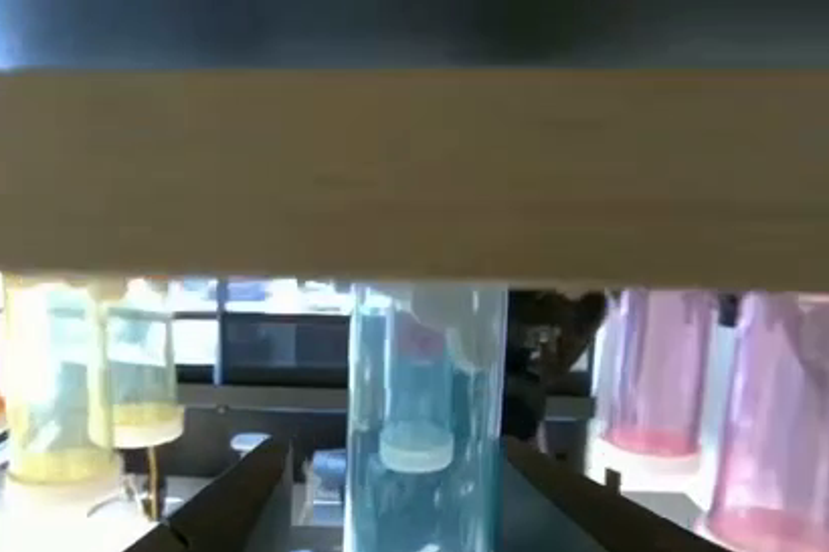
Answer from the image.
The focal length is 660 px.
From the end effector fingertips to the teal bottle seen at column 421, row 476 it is 10 mm.
